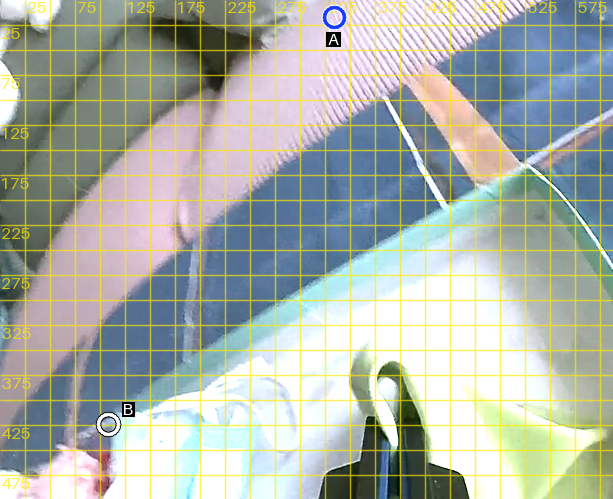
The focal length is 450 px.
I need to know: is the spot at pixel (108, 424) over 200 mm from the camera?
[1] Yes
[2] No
1
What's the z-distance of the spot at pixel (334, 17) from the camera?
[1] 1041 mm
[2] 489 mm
2
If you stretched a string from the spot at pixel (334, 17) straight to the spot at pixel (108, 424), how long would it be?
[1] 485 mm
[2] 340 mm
1
